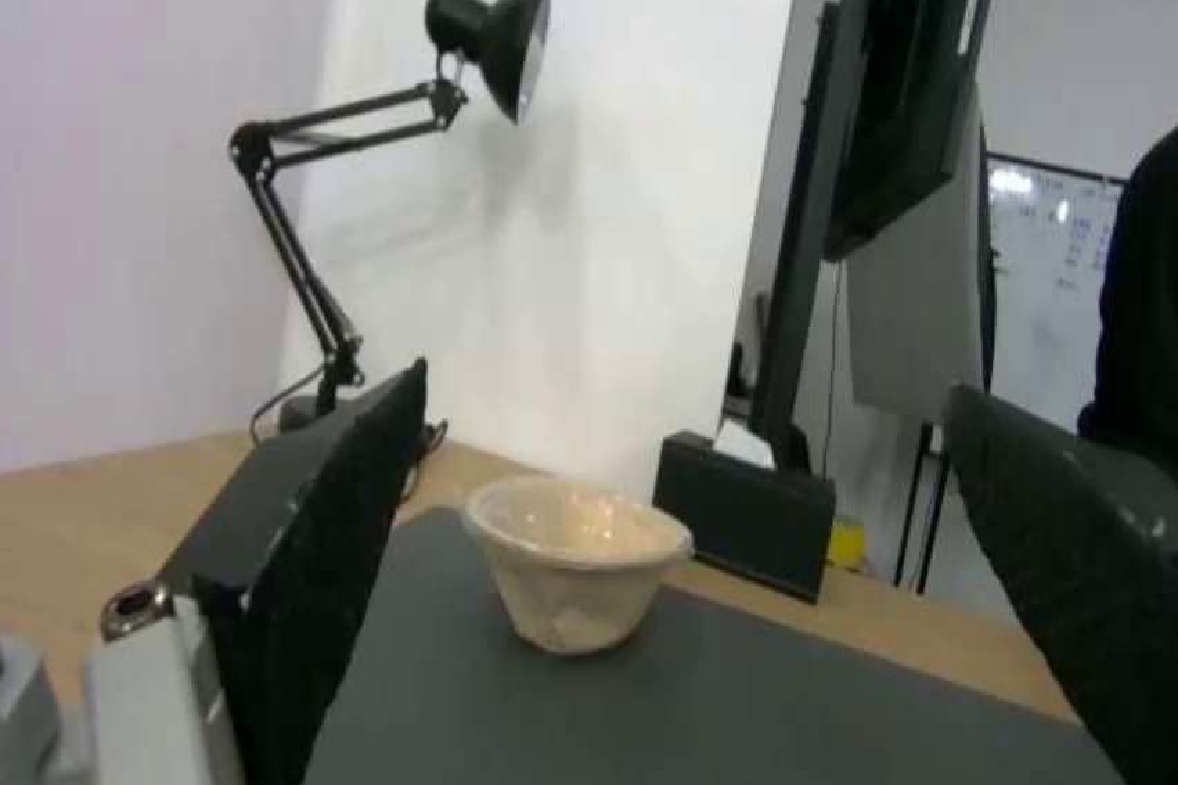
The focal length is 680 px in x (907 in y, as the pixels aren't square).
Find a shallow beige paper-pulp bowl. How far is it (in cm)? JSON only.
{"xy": [577, 579], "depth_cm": 44.9}
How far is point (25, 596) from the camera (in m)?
0.394
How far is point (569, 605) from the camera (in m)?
0.462
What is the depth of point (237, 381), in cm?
98.5
